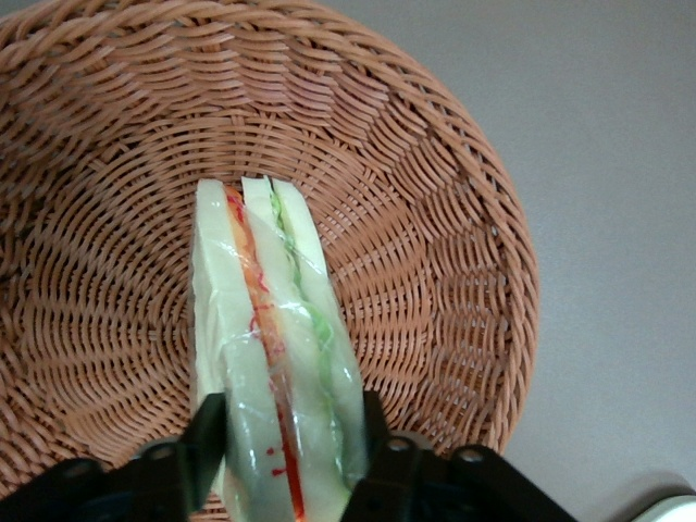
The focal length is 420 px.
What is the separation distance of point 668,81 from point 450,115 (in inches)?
6.01

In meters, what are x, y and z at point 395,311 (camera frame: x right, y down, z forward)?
(0.024, 0.025, 0.230)

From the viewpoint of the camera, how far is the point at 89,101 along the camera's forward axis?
0.180 meters

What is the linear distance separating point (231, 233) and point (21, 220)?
0.110 metres

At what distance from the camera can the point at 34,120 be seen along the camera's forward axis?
175 millimetres

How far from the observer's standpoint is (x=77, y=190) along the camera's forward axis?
0.201m

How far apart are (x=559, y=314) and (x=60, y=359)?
0.923ft

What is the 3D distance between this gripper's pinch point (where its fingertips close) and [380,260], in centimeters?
8.8

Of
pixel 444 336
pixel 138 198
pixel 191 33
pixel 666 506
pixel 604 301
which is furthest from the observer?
pixel 666 506

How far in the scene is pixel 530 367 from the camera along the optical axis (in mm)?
201

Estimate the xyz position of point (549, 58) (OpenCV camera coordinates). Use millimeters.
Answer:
(107, -112, 226)

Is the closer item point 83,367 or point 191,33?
point 191,33

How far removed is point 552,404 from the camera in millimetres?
270

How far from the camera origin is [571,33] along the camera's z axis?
0.224m

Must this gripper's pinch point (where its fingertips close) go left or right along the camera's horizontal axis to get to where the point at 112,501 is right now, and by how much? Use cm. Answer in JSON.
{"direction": "left", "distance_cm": 4.4}

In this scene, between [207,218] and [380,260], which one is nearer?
[207,218]

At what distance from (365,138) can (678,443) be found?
0.967ft

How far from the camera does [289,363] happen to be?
0.489 feet

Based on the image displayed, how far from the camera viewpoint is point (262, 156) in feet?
0.687

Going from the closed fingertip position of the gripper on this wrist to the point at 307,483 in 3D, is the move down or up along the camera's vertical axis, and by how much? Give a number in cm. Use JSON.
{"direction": "down", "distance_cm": 1.9}

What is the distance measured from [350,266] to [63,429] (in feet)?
0.571

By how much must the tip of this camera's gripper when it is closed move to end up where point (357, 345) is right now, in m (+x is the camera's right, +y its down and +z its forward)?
(0.016, -0.009, 0.067)

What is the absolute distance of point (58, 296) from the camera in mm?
211

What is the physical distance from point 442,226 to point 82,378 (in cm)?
20.3

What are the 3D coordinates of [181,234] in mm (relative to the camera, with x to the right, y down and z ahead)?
(-86, -16, 213)

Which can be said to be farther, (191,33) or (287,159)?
(287,159)

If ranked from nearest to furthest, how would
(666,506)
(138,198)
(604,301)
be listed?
(138,198)
(604,301)
(666,506)
